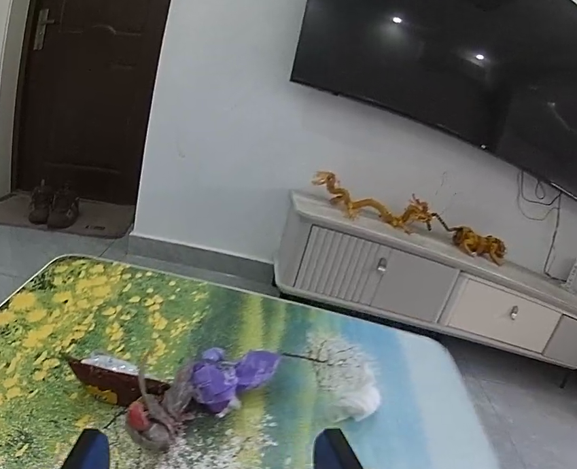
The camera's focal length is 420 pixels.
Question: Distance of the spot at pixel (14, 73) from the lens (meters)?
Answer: approx. 1.878 m

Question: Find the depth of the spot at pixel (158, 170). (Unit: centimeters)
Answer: approx. 161.0 cm

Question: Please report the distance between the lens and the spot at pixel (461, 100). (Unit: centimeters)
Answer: approx. 149.9 cm

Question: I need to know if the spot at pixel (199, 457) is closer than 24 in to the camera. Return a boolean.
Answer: true

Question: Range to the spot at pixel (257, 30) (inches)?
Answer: approx. 57.0 in

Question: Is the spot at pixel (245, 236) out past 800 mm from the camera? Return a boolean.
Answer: true

